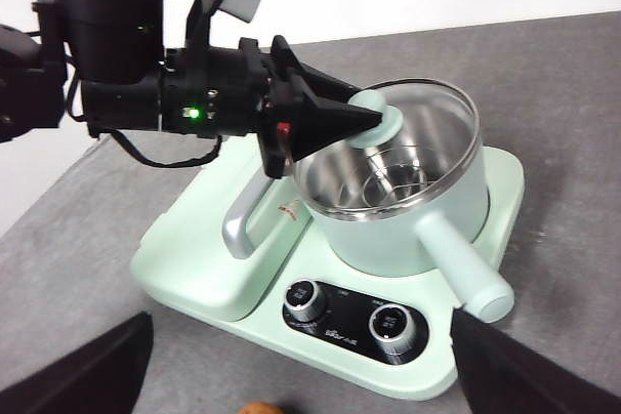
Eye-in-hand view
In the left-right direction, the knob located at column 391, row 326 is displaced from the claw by 6.8 cm right.
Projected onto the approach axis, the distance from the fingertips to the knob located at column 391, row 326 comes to 19.2 cm.
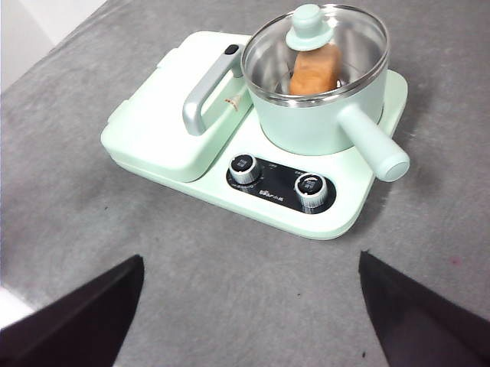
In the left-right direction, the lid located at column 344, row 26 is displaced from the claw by 10.6 cm right.
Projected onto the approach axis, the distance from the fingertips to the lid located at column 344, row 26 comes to 32.7 cm.
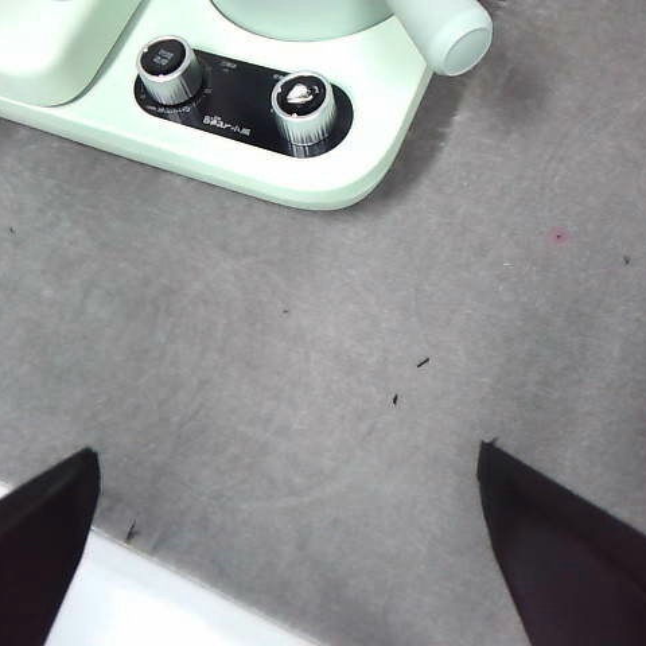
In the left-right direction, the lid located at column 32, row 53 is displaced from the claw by 14.4 cm left.
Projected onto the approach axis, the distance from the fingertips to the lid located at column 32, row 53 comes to 27.2 cm.
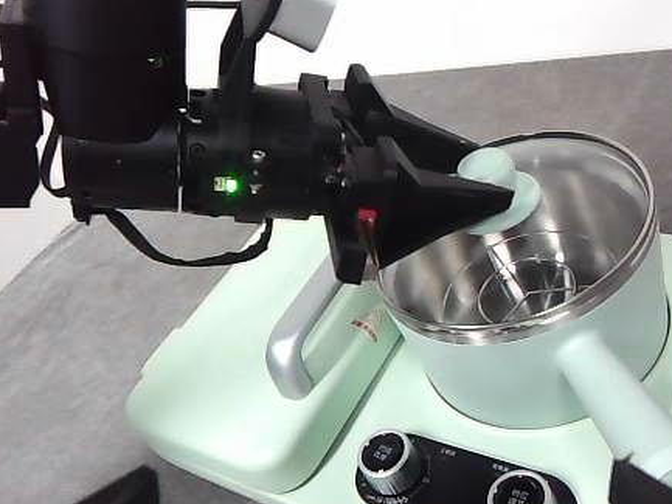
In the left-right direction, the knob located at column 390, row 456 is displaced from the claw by 0.4 cm right.
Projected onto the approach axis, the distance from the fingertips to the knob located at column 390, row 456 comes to 24.1 cm.
